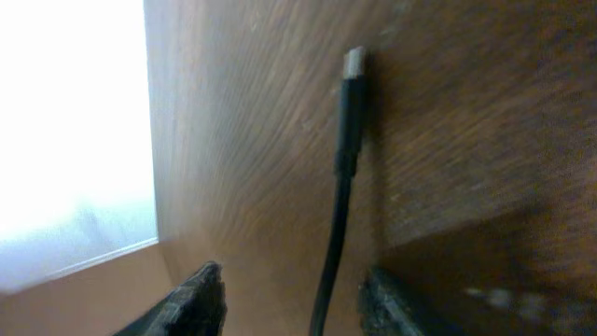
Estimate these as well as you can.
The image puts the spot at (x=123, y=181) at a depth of 551mm.
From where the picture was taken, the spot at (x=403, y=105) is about 76mm away.
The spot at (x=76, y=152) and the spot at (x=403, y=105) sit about 489mm from each other.
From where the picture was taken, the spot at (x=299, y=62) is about 108mm away.
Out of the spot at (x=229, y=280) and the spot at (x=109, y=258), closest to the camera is the spot at (x=229, y=280).
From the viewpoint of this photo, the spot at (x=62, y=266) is 766mm away.
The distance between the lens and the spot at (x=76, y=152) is 428mm.
